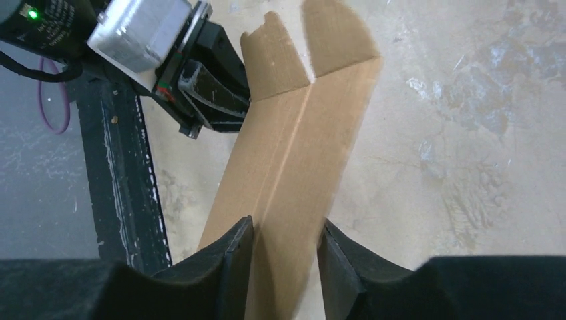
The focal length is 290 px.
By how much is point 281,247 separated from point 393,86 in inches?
11.06

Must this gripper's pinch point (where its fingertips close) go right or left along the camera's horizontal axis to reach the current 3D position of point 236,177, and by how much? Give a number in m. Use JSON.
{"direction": "left", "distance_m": 0.033}

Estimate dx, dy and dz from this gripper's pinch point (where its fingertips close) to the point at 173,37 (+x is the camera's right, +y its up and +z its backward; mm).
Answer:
(-60, 94, -7)

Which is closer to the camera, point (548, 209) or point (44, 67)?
point (548, 209)

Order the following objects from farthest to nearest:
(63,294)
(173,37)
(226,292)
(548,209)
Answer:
(548,209)
(173,37)
(226,292)
(63,294)

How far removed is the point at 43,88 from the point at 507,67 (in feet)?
2.231

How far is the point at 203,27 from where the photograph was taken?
201 mm

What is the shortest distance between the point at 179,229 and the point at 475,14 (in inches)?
17.99

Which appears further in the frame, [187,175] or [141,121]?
[141,121]

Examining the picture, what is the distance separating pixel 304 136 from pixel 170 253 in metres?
0.340

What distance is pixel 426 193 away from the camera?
325 millimetres

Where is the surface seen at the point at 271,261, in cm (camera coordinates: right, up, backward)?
(-0.8, -4.5, -13.4)

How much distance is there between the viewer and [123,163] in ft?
1.420

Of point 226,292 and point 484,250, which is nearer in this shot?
point 226,292

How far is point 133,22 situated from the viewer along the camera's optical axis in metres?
0.140

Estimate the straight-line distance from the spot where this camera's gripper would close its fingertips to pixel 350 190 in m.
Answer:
0.213

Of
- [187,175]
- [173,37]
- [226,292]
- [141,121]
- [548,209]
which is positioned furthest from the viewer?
[141,121]

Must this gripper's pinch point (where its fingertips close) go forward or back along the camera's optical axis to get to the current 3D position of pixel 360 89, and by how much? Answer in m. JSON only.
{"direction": "back", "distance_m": 0.022}

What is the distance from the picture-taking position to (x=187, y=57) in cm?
19.9

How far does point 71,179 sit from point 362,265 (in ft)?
1.703

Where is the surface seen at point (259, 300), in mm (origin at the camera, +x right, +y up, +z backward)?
(-13, -62, -132)

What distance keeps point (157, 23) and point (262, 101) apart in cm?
7.9

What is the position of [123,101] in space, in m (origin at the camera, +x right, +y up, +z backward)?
(-0.255, 0.098, -0.445)

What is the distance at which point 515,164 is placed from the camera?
0.305m

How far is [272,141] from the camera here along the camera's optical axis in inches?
6.65

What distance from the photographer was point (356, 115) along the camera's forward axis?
125 mm

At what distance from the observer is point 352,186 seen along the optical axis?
34.7 centimetres
